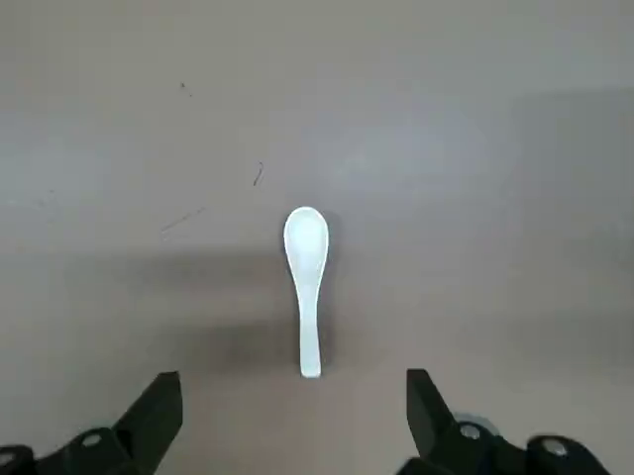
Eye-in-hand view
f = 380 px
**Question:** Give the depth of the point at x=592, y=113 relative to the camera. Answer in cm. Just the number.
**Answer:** 31.6

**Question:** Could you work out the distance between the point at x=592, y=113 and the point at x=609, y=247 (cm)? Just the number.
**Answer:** 11.4

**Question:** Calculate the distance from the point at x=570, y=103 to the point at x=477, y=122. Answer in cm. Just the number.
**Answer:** 7.8

